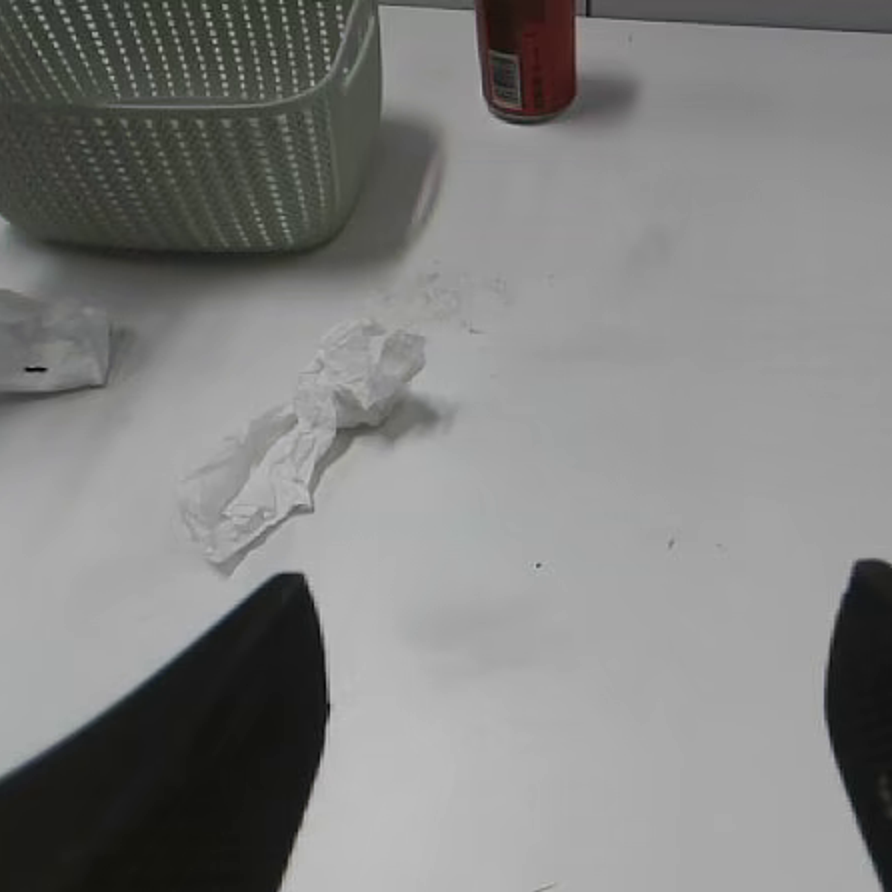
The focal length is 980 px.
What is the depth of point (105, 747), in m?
0.08
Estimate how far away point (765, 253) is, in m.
0.50
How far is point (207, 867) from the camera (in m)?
0.09
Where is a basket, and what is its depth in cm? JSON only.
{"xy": [169, 143], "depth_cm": 41.8}
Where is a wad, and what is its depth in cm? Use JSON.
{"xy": [29, 339], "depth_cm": 44.0}
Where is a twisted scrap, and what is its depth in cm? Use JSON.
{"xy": [297, 439], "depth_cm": 41.2}
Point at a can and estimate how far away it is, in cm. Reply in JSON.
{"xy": [525, 51], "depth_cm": 52.7}
